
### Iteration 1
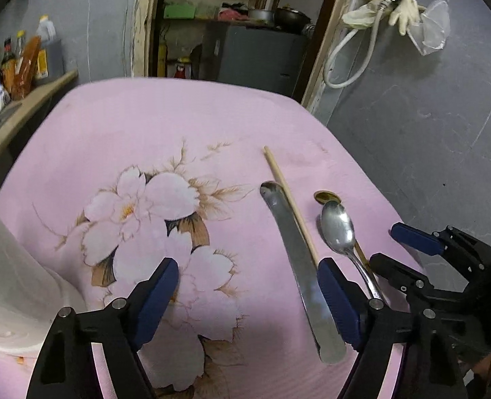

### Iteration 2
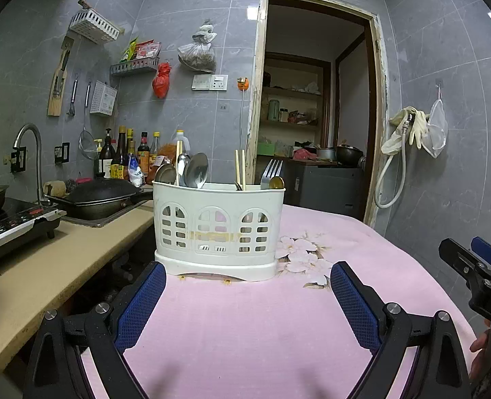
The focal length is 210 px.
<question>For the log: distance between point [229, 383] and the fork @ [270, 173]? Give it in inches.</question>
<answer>10.9</answer>
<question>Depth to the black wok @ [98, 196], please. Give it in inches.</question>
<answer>19.3</answer>
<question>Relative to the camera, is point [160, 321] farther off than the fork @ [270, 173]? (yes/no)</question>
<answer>no</answer>
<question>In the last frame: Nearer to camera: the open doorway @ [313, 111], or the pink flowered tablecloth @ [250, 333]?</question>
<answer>pink flowered tablecloth</answer>
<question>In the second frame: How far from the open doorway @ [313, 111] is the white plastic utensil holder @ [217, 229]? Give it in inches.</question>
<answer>91.7</answer>
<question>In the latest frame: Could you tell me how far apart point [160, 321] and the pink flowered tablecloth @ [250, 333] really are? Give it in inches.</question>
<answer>3.7</answer>
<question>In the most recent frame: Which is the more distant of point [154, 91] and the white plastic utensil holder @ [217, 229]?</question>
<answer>point [154, 91]</answer>
